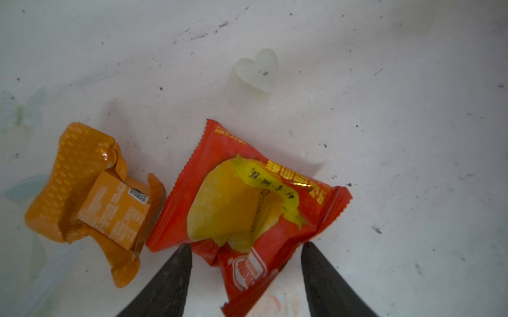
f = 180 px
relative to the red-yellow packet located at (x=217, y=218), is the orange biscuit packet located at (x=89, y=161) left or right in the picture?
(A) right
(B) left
(B) left

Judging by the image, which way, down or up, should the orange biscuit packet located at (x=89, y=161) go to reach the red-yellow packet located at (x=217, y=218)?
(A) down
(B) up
(A) down

